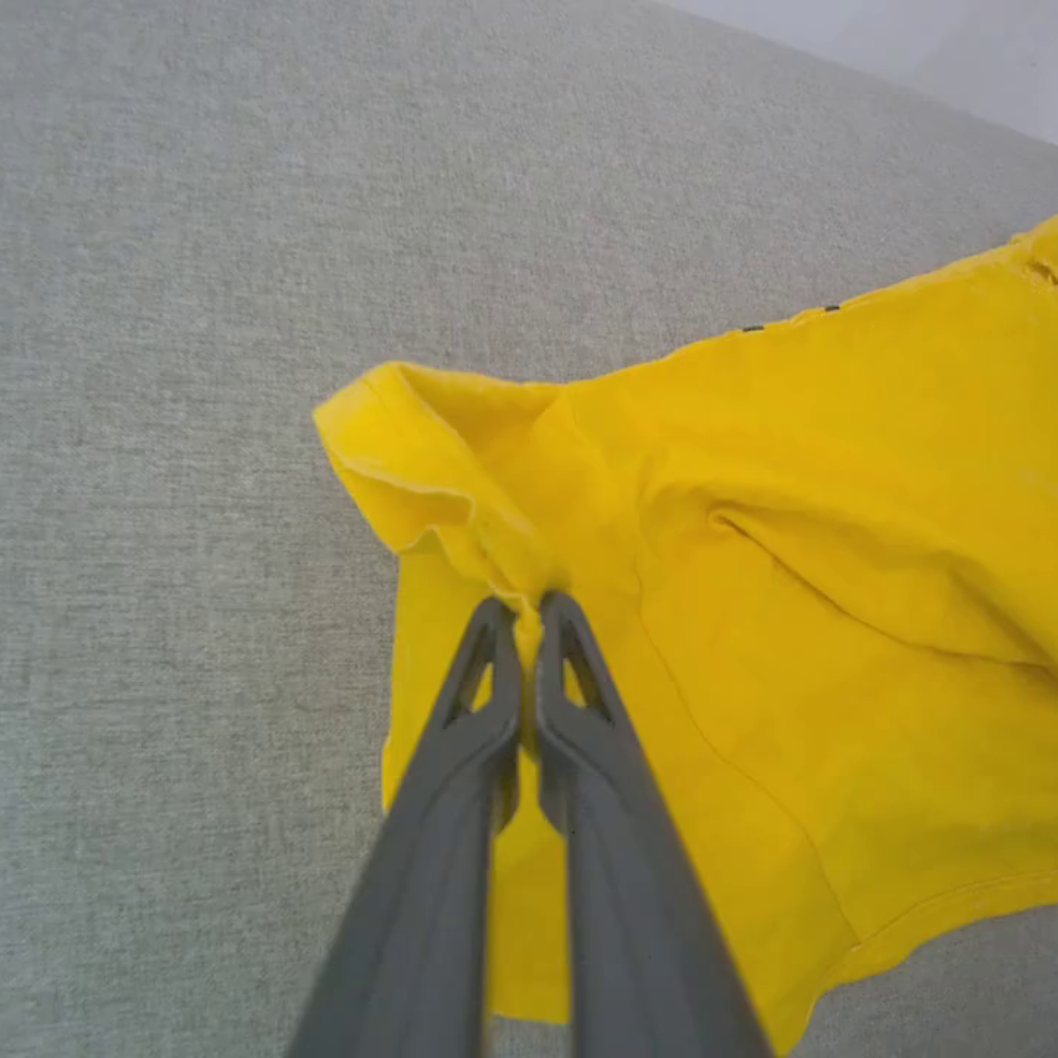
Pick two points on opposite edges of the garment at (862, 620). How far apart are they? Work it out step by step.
Physical size ≈ 19.4 cm
Opposite edges: (795, 317), (932, 937)
Size in the image = √((932 - 795)² + (937 - 317)²) = 635 px
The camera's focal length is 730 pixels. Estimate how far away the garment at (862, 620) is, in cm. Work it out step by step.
Distance = focal length × physical size / size in the image = 730 × 19.4 / 635 = 22.3 cm
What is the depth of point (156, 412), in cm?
17.3
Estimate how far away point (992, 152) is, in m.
0.378
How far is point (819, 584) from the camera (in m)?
0.212
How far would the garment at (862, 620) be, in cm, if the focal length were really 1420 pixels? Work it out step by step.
Distance = focal length × physical size / size in the image = 1420 × 19.4 / 635 = 43.4 cm
